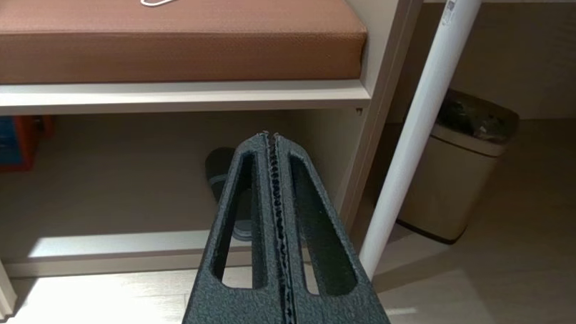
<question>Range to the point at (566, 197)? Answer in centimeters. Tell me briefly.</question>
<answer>The point at (566, 197) is at a depth of 131.0 centimeters.</answer>
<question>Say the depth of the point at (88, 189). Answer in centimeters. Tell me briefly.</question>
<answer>The depth of the point at (88, 189) is 100.5 centimeters.</answer>
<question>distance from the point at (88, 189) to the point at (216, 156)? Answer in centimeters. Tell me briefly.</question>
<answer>Measured point to point, the point at (88, 189) and the point at (216, 156) are 30.4 centimeters apart.</answer>
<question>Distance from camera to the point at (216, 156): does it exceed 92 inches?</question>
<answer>nope</answer>
